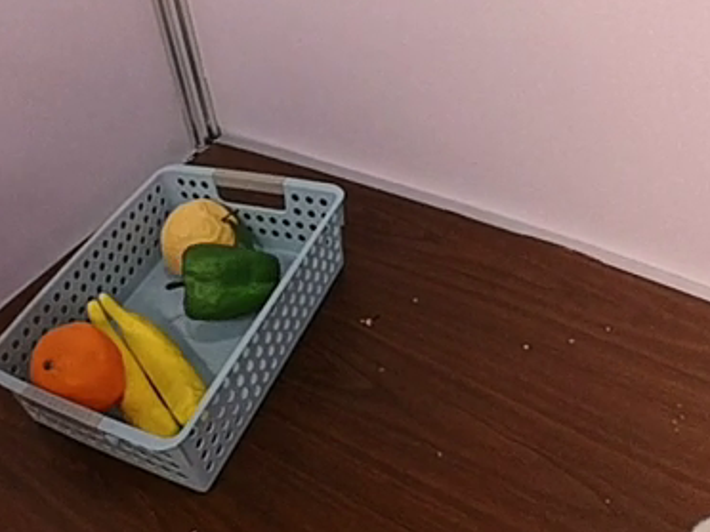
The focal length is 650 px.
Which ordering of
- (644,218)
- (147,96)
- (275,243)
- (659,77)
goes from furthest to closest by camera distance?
(147,96) → (275,243) → (644,218) → (659,77)

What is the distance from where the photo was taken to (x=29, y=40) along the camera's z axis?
0.626 metres

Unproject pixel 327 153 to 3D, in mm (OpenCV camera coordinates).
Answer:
(-33, -136, 776)

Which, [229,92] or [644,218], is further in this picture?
[229,92]

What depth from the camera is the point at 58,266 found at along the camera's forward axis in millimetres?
677

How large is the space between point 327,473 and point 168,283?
0.904 feet

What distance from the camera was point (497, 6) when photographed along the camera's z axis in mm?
535

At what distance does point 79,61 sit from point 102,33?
0.046 meters

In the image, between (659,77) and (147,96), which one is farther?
(147,96)

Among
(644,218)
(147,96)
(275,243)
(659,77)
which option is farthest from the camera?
(147,96)

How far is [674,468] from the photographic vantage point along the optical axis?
423 mm

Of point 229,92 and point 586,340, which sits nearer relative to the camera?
point 586,340

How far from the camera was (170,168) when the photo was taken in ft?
2.104

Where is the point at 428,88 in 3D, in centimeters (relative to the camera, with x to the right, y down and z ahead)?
(7.4, -17.9, 63.4)

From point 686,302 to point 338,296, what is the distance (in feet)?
1.064

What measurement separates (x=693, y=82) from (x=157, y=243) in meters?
0.530

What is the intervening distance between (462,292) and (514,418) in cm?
14.3

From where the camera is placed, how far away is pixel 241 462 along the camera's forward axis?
46.9 cm

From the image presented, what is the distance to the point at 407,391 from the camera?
0.507 m

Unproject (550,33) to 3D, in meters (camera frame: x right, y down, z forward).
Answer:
(0.169, -0.202, 0.520)

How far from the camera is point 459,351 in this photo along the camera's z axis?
0.531 meters

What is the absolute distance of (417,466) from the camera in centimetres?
45.4

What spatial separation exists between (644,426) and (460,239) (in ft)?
0.872
